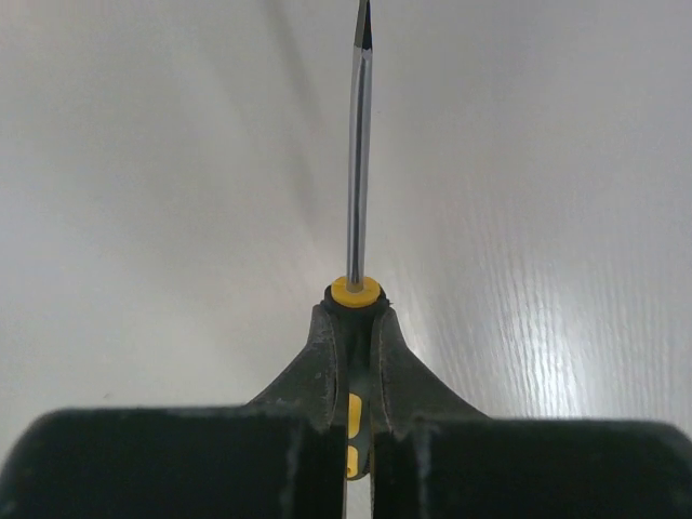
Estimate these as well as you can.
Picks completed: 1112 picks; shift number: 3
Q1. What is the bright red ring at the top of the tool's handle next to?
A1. The ring is yellow, not red; it's next to the metal shaft.

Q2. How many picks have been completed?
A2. 1112 picks

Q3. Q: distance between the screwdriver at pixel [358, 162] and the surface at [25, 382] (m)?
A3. 0.22 m

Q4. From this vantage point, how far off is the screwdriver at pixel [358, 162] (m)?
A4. 0.17 m

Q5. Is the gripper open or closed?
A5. Closed on the tool's handle

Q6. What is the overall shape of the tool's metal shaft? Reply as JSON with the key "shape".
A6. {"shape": "long, thin and straight"}

